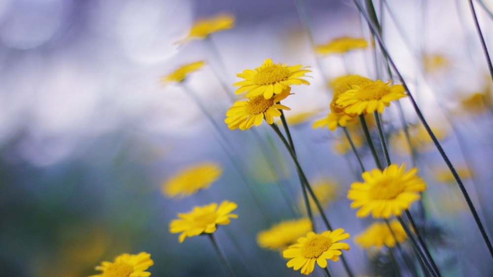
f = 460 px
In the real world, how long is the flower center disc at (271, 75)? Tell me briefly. Best guess, 1.7cm.
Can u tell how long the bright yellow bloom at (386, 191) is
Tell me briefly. My estimate is 3.2cm.
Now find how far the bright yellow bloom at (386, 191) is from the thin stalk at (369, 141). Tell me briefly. It's about 3.3cm.
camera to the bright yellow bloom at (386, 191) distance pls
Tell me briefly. 19.4cm or so.
